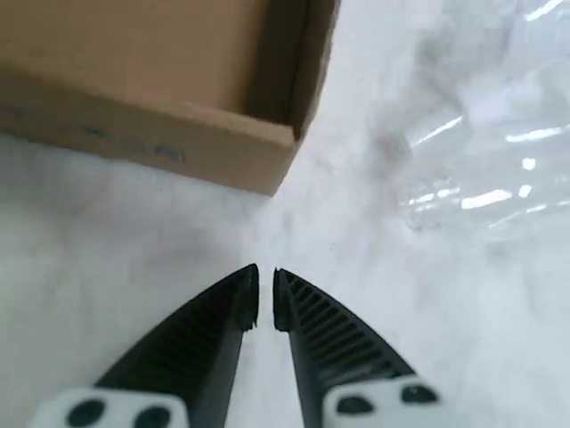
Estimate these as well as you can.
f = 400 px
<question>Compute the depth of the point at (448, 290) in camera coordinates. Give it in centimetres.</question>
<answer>approximately 17.8 centimetres</answer>
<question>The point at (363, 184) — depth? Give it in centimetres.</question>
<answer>approximately 18.2 centimetres</answer>
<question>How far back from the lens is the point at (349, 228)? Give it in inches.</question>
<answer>approximately 7.0 inches</answer>
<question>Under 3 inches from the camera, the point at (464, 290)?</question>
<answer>no</answer>
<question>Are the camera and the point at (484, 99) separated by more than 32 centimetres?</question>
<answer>no</answer>
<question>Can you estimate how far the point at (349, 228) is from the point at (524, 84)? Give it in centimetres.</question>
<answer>approximately 10.9 centimetres</answer>
